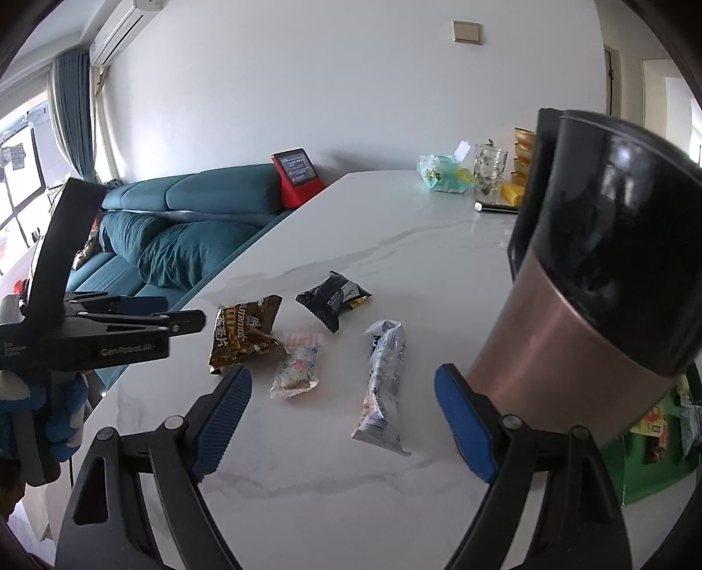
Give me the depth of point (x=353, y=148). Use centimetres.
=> about 87.2 cm
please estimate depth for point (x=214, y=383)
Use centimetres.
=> about 24.7 cm
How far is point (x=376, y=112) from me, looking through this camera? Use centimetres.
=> about 75.3 cm
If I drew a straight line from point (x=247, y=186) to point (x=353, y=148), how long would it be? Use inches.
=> about 15.8 in
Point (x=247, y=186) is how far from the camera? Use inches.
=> about 33.9 in
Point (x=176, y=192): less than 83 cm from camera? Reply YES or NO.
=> NO
